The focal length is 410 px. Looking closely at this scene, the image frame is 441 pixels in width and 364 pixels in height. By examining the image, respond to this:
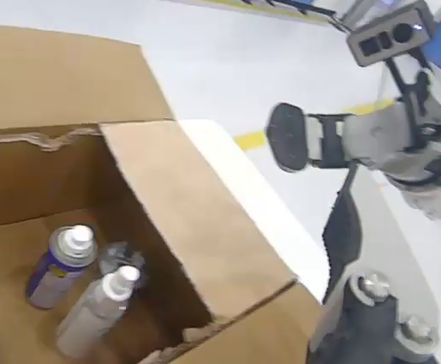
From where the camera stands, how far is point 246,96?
2553mm

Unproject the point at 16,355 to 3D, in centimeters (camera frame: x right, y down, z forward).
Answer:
(-19.1, 16.7, 37.0)

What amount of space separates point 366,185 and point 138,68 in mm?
429

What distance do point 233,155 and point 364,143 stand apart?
0.504 metres

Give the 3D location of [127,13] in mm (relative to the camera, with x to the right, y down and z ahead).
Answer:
(-569, -1060, 2437)

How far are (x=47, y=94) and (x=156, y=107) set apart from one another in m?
0.143

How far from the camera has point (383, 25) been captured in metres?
0.377

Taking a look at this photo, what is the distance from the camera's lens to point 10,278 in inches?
16.15

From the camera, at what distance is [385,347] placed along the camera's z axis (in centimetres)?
8.2

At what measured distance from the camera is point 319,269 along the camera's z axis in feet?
2.523

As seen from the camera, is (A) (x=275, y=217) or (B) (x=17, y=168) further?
(A) (x=275, y=217)

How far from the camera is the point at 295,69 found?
3.360 meters

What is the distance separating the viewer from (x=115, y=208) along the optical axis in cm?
50.0

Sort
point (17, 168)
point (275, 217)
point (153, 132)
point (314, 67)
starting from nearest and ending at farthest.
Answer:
point (17, 168) → point (153, 132) → point (275, 217) → point (314, 67)

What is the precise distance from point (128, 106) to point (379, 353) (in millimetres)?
417

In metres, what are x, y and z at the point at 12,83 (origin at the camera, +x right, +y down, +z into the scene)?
(-0.198, -0.094, 0.359)

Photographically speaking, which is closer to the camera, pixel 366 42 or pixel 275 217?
pixel 366 42

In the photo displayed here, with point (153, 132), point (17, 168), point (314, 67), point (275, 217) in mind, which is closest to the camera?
point (17, 168)

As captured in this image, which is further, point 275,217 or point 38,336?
point 275,217

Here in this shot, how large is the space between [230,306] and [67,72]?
11.21 inches

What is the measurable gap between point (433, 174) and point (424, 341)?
0.336 metres

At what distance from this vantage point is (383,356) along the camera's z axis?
0.080m

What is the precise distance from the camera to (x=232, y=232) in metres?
0.430
